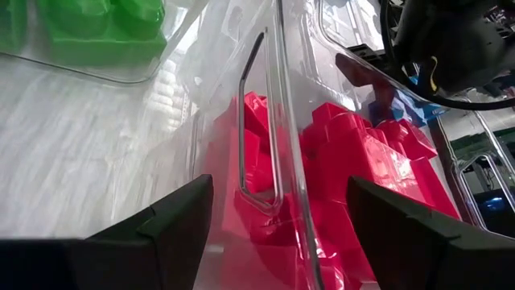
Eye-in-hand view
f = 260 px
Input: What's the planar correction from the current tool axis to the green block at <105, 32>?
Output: 98 mm to the left, 65 mm up
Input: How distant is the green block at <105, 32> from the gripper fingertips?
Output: 134 mm
